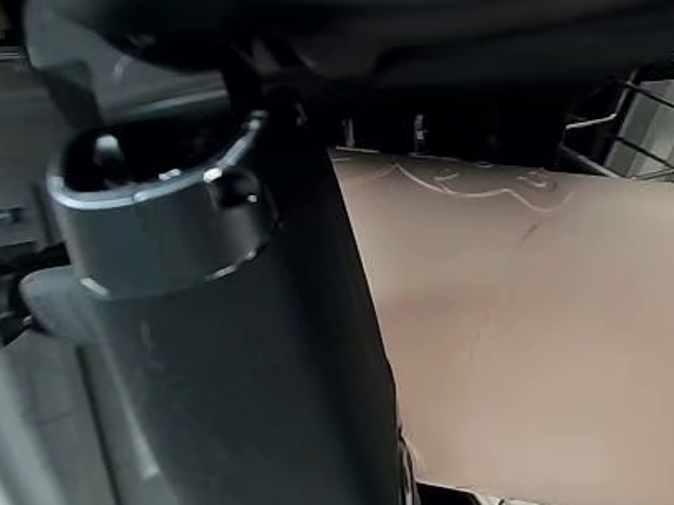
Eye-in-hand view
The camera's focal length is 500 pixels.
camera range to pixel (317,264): 0.065 m
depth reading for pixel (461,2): 0.050 m
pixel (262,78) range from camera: 0.063 m
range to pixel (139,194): 0.056 m
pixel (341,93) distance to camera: 0.065 m
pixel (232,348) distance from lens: 0.063 m
